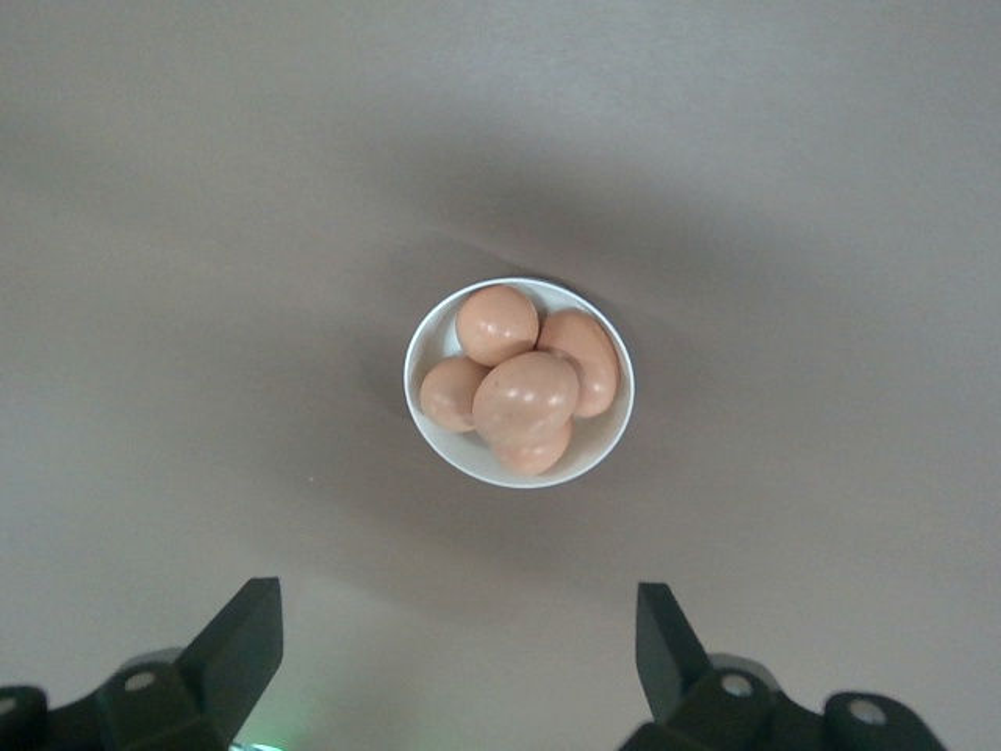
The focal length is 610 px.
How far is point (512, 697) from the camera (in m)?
0.48
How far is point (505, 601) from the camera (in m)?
0.44
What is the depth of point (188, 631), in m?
0.50
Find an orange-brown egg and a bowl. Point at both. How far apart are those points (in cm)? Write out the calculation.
Orange-brown egg: at (449, 384), depth ≈ 31.6 cm
Bowl: at (435, 343), depth ≈ 32.4 cm
Gap in the image plane ≈ 2.3 cm
Depth gap = 32.4 − 31.6 = 0.8 cm
Distance = √(gap in the image plane² + depth gap²) = √(2.3² + 0.8²) = 2.4 cm
